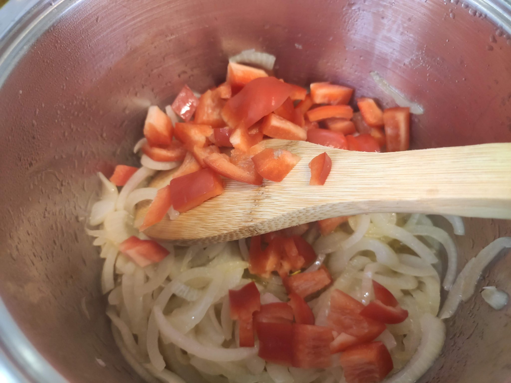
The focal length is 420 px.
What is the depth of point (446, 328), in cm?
20.9
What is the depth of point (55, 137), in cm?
21.3
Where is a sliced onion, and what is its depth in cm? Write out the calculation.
Pixel: (198, 346)
Edges: (158, 326), (250, 357)
Size in pixels = √((250 - 158)² + (357 - 326)²) = 97 px
Physical size ≈ 4.8 cm
Distance from the camera = focal length · physical size / size in pixels = 420 · 4.8 / 97 = 20.8 cm
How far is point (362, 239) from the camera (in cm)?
23.8
